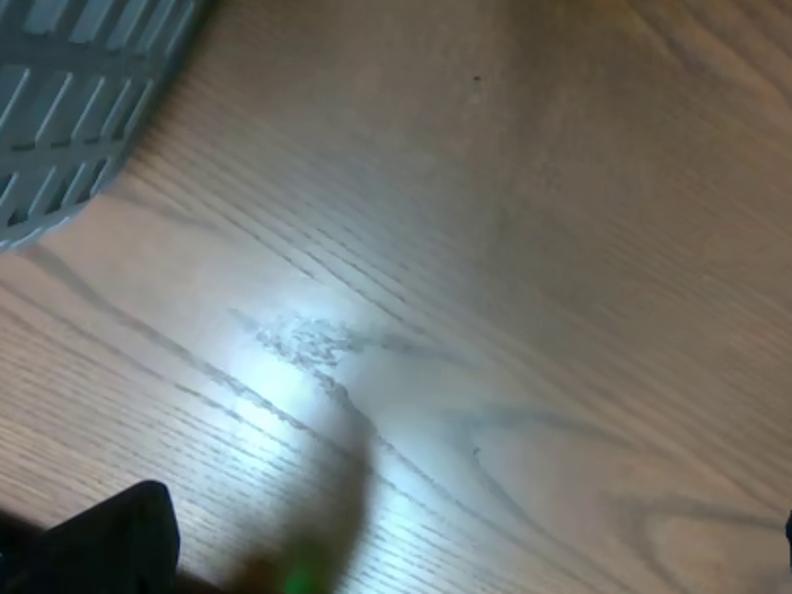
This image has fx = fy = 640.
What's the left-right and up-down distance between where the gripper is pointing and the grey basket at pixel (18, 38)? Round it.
Left 12cm, up 6cm

